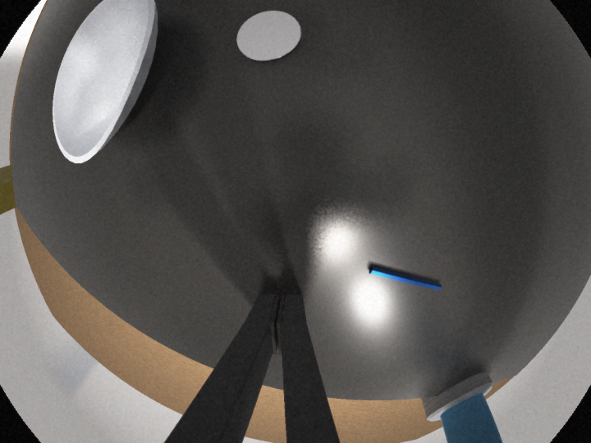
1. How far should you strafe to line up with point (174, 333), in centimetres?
left 7.8 cm
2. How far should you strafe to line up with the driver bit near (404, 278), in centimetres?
right 5.4 cm
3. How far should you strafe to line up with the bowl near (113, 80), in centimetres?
left 8.2 cm
